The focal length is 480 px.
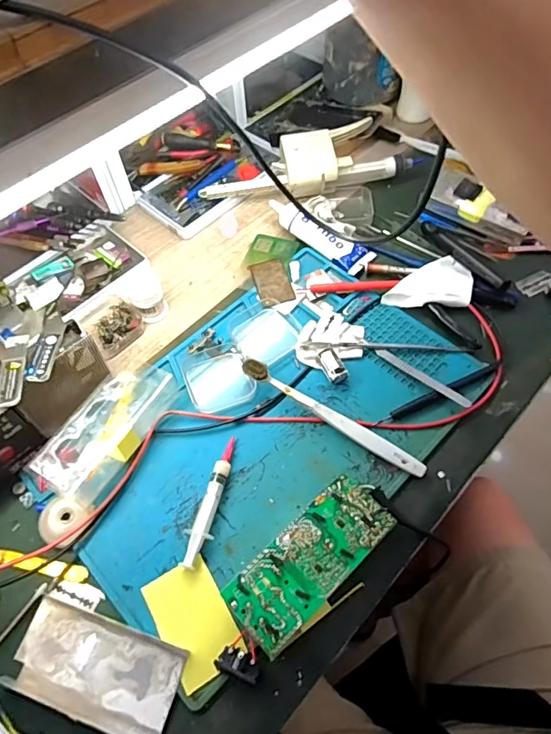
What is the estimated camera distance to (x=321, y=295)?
20.41 inches

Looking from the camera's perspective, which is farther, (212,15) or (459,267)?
(459,267)

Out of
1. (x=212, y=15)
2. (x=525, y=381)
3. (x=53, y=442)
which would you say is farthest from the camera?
(x=525, y=381)

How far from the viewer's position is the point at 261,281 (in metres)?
0.526

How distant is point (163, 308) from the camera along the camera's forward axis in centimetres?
51.6

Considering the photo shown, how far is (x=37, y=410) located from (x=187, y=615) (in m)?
0.206

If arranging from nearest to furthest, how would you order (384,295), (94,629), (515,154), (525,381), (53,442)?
1. (515,154)
2. (94,629)
3. (53,442)
4. (525,381)
5. (384,295)

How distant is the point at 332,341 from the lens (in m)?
0.481

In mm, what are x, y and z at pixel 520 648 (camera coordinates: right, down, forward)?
(278, 320, 549)

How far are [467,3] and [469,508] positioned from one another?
2.032 feet

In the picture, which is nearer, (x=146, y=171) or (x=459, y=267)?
(x=459, y=267)

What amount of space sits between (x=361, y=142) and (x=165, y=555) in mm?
547

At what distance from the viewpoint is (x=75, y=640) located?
1.162ft

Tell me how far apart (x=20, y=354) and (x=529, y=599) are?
2.009 ft

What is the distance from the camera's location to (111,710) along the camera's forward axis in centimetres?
33.1

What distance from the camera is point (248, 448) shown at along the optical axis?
17.04 inches

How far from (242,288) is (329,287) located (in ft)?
0.310

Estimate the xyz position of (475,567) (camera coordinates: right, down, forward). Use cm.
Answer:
(25.3, 25.3, 61.2)

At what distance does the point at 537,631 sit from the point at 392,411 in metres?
0.339

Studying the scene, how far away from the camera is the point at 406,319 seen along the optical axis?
500mm

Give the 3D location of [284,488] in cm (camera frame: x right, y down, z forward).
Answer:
(0.8, 10.4, 41.1)

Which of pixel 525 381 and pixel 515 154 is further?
pixel 525 381

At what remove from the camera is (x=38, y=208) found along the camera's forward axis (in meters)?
0.600
